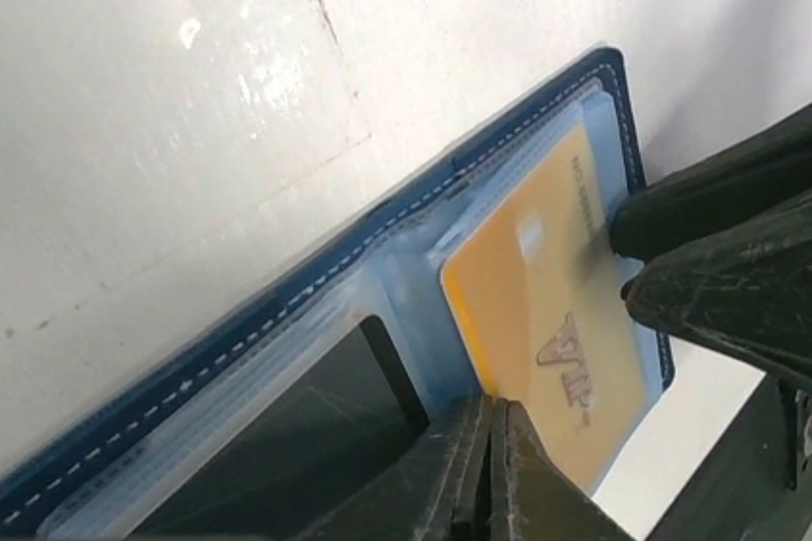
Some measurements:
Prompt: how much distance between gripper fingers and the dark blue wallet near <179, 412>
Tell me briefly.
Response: It measures 59 mm.

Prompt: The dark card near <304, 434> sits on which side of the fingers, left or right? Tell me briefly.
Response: Left, that's it.

